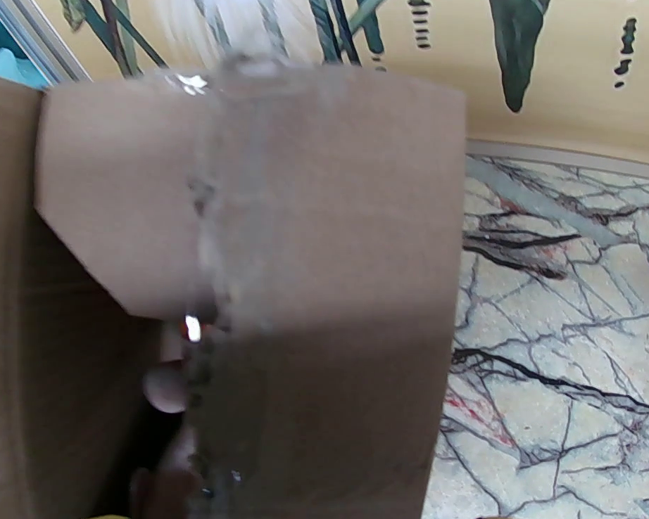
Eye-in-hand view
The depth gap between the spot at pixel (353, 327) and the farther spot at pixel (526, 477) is 19.5 centimeters.
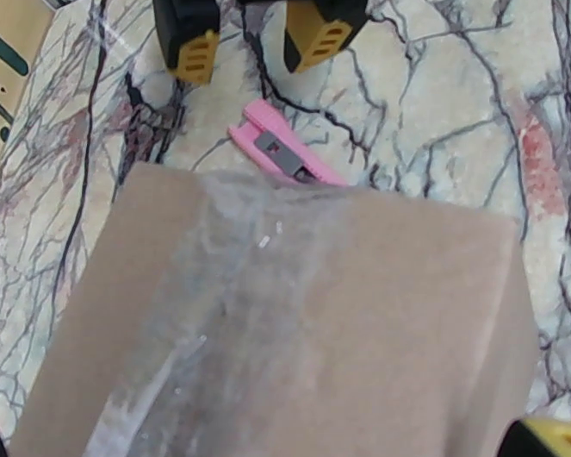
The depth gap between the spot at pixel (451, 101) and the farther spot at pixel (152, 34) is 16.3 centimeters.
